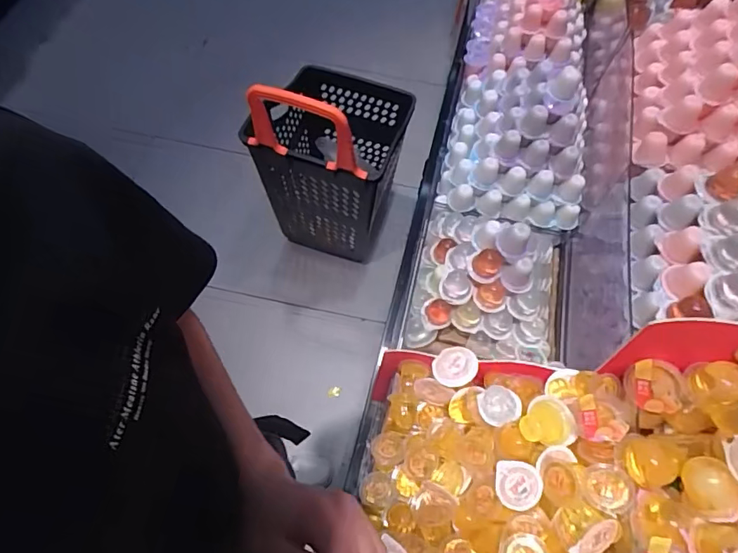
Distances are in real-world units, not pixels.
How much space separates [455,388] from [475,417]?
0.042 meters

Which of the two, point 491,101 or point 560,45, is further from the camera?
point 560,45

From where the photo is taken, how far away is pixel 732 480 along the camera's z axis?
0.435 meters

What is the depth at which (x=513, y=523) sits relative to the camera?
0.516 meters

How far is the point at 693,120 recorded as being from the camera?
2.203ft

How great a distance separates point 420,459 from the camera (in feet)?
1.927

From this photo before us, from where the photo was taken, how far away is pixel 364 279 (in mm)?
1763

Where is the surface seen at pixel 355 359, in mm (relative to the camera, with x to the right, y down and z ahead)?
(-47, 286, 1670)

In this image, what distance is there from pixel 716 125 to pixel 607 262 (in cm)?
24.0

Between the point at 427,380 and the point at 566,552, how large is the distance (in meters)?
0.235

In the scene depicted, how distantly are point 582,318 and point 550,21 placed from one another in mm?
582

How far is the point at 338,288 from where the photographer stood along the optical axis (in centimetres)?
177.7

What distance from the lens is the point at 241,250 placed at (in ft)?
6.202

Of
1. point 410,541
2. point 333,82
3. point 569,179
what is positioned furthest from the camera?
point 333,82

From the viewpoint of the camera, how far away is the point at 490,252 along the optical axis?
67.6 cm

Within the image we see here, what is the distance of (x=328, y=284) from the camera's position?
5.864ft

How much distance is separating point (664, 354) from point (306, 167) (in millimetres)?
1000

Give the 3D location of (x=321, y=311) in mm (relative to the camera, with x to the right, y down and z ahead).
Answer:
(-172, 126, 1749)

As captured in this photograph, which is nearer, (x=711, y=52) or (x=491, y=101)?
(x=711, y=52)

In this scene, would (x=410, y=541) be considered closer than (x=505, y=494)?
No

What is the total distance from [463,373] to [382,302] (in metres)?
1.122

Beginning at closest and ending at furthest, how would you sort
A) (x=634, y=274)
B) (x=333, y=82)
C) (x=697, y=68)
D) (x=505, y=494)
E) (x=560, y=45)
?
(x=505, y=494), (x=634, y=274), (x=697, y=68), (x=560, y=45), (x=333, y=82)

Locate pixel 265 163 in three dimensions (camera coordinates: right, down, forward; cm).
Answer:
(-29.8, -32.5, 140.7)
